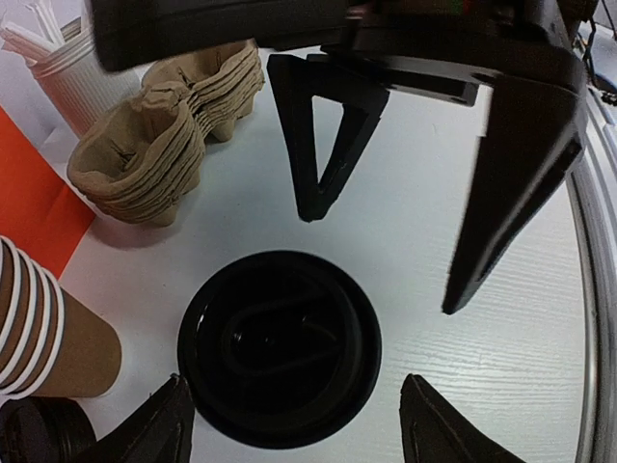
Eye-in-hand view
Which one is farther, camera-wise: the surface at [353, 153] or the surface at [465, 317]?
My answer is the surface at [465, 317].
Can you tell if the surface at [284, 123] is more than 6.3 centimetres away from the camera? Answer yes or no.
Yes.
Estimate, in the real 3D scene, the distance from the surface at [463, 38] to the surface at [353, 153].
I'd say 9.4 centimetres.
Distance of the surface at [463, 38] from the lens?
Close to 7.2 centimetres.
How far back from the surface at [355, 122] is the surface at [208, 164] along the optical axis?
That's about 15.6 centimetres.
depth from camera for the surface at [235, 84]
Approximately 27.8 centimetres.
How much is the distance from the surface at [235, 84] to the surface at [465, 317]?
approx 27.2 centimetres
